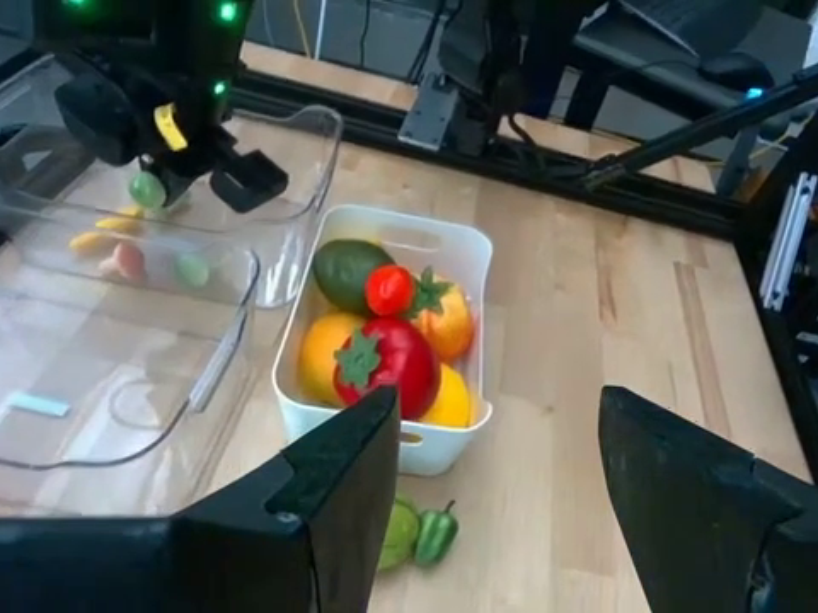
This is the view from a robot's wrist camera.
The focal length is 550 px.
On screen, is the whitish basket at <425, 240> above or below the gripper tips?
above
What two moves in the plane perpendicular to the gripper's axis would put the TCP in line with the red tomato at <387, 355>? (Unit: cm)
left 5.1 cm, down 8.2 cm
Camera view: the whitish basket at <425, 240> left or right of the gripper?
left
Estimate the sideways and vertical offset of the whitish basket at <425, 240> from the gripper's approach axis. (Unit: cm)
left 3.7 cm, down 4.8 cm
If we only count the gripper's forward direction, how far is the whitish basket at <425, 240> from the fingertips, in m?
0.367 m
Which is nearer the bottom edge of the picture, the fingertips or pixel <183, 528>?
pixel <183, 528>
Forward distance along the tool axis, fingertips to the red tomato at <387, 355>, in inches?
8.2 in
